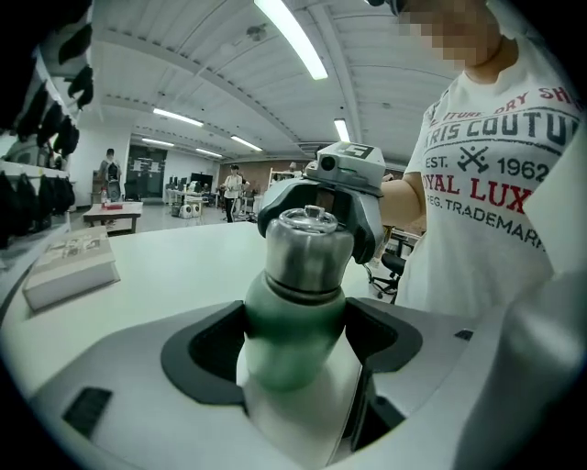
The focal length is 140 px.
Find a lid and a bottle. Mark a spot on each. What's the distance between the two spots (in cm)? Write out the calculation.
Lid: pixel (308, 251), depth ≈ 7.2 cm
Bottle: pixel (294, 302), depth ≈ 7.8 cm
Offset across the image ≈ 3.3 cm
Depth offset = 7.8 - 7.2 = 0.6 cm
Straight-line distance = √(offset across the image² + depth offset²) = √(3.3² + 0.6²) = 3.4 cm
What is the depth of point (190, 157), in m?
4.115
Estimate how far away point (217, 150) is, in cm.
435.4
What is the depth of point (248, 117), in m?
2.734
